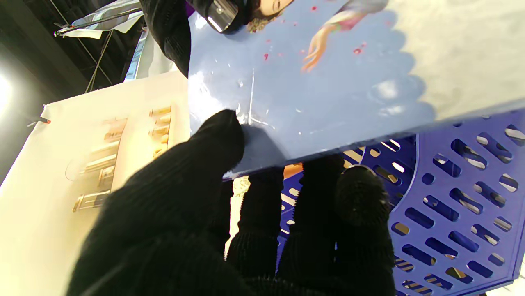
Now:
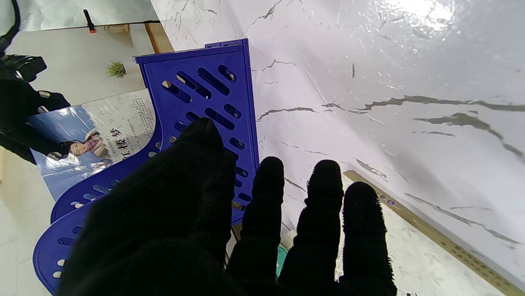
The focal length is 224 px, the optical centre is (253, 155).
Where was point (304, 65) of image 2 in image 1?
out of view
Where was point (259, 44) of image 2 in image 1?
out of view
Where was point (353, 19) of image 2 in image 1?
out of view
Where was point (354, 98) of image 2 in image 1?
out of view
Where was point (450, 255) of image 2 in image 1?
out of view
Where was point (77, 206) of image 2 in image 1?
hidden
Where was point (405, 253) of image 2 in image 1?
out of view
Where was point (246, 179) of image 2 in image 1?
[506, 234]
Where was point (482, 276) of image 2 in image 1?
out of view
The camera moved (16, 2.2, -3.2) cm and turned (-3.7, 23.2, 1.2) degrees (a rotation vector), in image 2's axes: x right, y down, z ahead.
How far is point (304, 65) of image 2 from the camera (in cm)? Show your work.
Match in image 1: out of view, so can't triangulate
Depth: about 19.3 cm
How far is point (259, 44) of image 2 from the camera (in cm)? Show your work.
Match in image 1: out of view, so can't triangulate
Depth: about 24.6 cm
